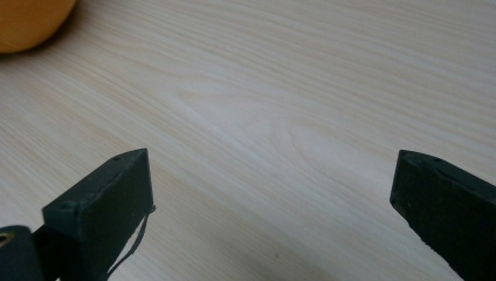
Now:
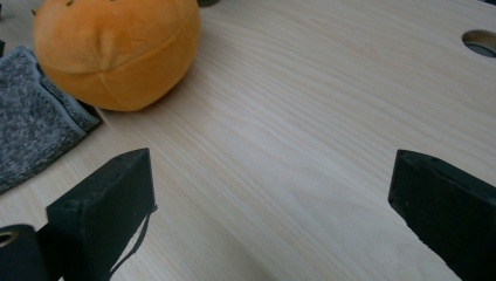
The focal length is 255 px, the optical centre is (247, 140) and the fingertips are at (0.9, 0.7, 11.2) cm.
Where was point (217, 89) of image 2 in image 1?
[116, 28]
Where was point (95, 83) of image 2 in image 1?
out of view
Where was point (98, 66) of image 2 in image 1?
out of view
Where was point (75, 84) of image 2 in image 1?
out of view
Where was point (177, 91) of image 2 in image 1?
[66, 32]
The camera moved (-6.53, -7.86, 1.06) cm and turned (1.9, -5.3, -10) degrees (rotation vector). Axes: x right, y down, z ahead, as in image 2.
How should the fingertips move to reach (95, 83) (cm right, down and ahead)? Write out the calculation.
Same point in image 1: out of view, so can't triangulate
Depth ~ 17.8 cm
Right of the camera = (x - centre x) * depth / focal length = (95 - 247) * 17.8 / 255 = -10.6 cm
Down from the camera = (y - centre y) * depth / focal length = (83 - 140) * 17.8 / 255 = -4.0 cm
From the fingertips = (right, down, depth) - fingertips = (-10.6, -4.0, 17.8) - (0.9, 0.7, 11.2) = (-11.5, -4.7, 6.6) cm
Is that point where the fingertips would close? no
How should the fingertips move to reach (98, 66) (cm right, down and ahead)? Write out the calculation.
Same point in image 1: out of view, so can't triangulate
Depth ~ 16.9 cm
Right of the camera = (x - centre x) * depth / focal length = (98 - 247) * 16.9 / 255 = -9.9 cm
Down from the camera = (y - centre y) * depth / focal length = (66 - 140) * 16.9 / 255 = -4.9 cm
From the fingertips = (right, down, depth) - fingertips = (-9.9, -4.9, 16.9) - (0.9, 0.7, 11.2) = (-10.8, -5.6, 5.7) cm
Is that point where the fingertips would close? no
